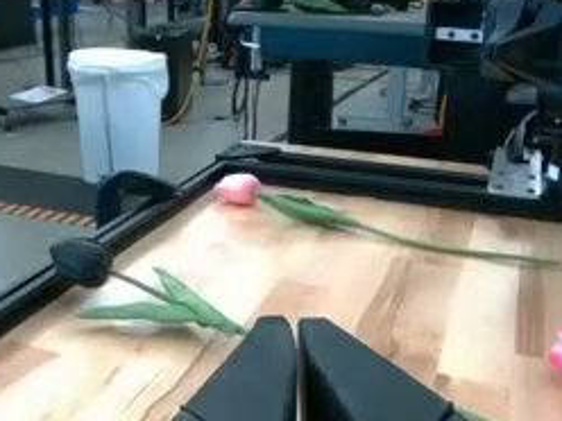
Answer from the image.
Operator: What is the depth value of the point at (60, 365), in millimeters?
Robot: 441
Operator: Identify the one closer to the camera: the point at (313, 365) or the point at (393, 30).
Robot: point at (313, 365)
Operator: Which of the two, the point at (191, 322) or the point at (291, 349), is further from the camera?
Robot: point at (191, 322)
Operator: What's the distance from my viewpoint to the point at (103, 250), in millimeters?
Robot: 547
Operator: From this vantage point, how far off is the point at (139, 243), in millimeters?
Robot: 635
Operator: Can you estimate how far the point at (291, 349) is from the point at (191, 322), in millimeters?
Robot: 416
